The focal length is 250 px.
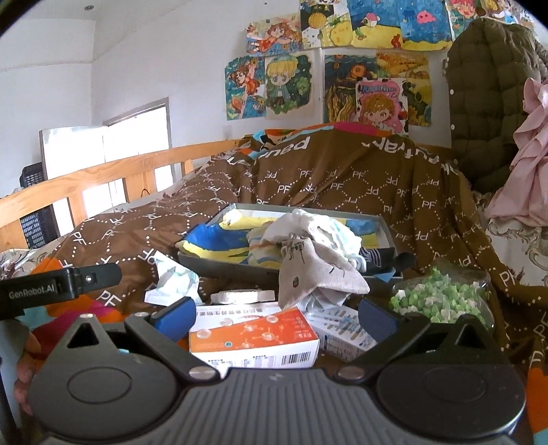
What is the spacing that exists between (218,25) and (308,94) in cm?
77.7

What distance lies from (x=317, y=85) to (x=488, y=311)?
1.231 meters

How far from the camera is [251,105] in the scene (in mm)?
1263

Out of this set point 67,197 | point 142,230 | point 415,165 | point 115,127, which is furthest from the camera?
point 115,127

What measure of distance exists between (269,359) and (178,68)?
1.792 metres

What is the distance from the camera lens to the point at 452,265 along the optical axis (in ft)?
0.933

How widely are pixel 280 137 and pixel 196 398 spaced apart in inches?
47.91

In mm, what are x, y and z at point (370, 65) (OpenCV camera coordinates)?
(442, -825, 954)

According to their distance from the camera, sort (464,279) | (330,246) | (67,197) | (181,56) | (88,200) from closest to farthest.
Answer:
(464,279) → (330,246) → (67,197) → (88,200) → (181,56)

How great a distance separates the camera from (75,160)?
150.0 centimetres

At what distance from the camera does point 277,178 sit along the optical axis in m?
0.725

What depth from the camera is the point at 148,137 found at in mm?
1641

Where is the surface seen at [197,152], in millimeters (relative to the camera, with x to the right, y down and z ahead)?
(-308, -325, 901)

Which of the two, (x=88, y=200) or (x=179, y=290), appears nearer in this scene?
(x=179, y=290)

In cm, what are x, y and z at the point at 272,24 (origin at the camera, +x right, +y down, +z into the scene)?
(-2.7, -115.8, 101.9)

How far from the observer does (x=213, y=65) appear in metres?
1.242

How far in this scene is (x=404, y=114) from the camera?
97.4 centimetres

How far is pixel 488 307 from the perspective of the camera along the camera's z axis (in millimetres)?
200

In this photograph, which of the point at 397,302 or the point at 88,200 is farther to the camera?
the point at 88,200

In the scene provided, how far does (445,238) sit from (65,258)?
2.314ft

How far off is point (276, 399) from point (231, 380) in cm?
1.2

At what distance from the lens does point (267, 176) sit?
739mm

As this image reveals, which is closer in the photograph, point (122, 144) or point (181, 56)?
point (181, 56)
